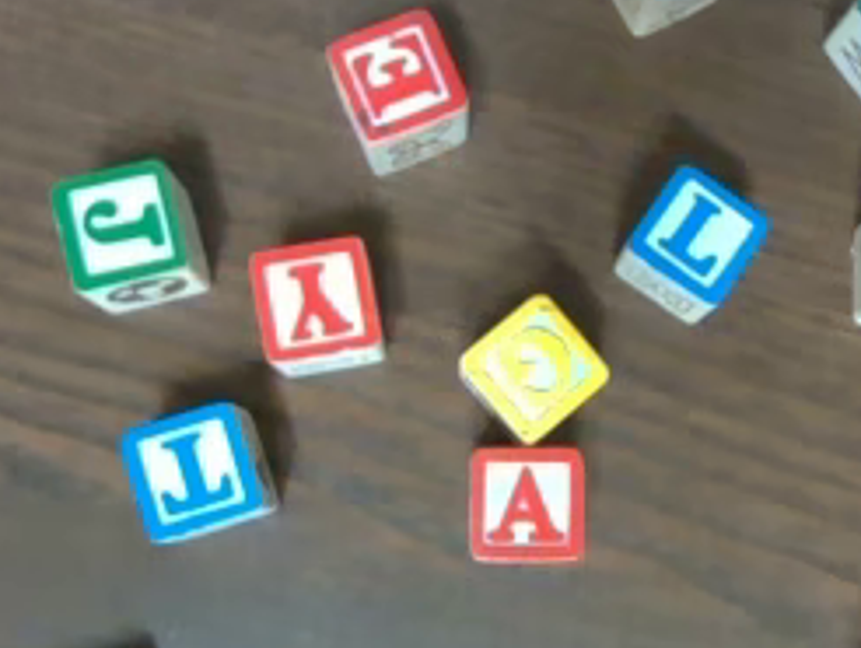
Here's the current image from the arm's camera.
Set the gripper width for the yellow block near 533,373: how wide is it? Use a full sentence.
From the image, the width of the yellow block near 533,373 is estimated at 1.2 in.

